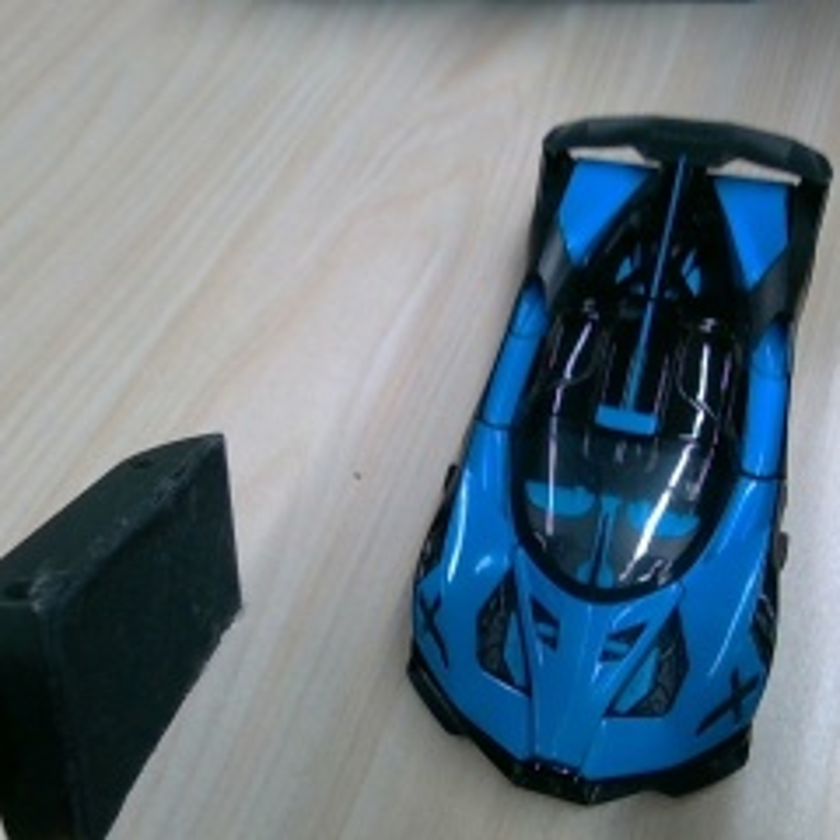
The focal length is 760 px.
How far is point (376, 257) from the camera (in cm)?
21.6
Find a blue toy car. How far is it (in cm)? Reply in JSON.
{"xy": [596, 582], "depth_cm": 14.1}
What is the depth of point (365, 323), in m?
0.20
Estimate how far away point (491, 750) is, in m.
0.14
